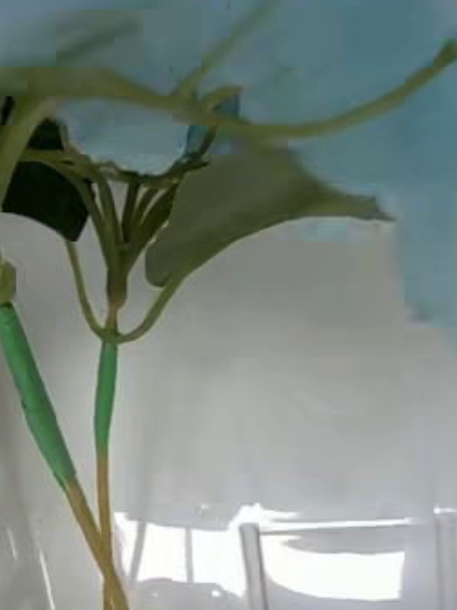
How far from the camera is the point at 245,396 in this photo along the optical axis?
0.715 feet

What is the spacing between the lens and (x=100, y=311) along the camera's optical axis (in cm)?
21.8

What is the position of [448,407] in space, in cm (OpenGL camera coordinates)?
(6.5, -3.0, -21.1)

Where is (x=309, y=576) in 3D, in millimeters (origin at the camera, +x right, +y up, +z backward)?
(26, -88, -226)

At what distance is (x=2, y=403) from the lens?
8.84 inches

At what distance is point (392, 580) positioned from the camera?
0.731 feet

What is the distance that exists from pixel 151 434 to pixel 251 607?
68mm

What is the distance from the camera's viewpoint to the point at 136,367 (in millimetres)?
220

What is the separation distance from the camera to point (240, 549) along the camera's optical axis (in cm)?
22.8

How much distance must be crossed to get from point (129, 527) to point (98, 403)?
0.045m

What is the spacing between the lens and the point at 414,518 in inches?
8.58

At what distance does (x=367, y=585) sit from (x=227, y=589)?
46mm

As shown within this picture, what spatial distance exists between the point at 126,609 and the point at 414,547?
99 mm

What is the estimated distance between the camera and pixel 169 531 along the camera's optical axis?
23.0cm

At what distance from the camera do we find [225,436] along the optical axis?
221mm

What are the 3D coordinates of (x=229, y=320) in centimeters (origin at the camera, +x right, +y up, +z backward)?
(0.0, -0.5, -21.4)
